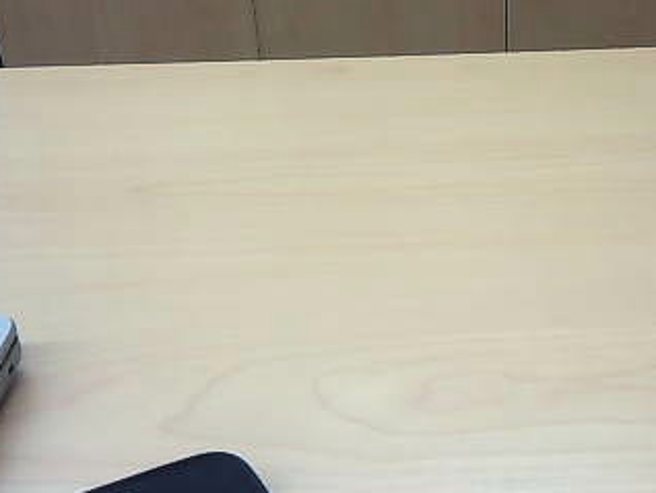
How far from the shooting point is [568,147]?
0.551m

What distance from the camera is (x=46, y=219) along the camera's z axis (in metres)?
0.516

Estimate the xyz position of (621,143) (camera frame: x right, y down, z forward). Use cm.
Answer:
(17.8, -6.3, 55.2)

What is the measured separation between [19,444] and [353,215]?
0.202m

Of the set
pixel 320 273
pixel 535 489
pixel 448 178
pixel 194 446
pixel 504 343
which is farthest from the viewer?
pixel 448 178

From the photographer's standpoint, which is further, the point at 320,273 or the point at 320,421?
the point at 320,273

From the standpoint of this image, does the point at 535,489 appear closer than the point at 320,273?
Yes

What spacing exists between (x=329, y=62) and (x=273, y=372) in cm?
38.3

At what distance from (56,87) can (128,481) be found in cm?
44.1

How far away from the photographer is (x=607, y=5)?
185.3 centimetres

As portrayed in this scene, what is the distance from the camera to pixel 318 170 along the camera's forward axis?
0.548 metres

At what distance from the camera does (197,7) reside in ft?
6.241

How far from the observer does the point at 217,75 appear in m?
0.705

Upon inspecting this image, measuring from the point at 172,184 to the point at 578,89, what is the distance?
287 mm

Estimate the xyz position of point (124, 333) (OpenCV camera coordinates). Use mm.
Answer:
(-86, 37, 419)

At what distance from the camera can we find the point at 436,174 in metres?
0.532

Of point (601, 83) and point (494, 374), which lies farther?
point (601, 83)

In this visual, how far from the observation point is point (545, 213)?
1.583 ft

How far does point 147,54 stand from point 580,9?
2.917 feet

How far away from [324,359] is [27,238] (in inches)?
7.59

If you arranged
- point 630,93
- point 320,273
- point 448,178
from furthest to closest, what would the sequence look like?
1. point 630,93
2. point 448,178
3. point 320,273

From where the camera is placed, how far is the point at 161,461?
346mm

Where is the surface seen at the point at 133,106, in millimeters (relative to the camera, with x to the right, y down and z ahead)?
(-131, -96, 658)
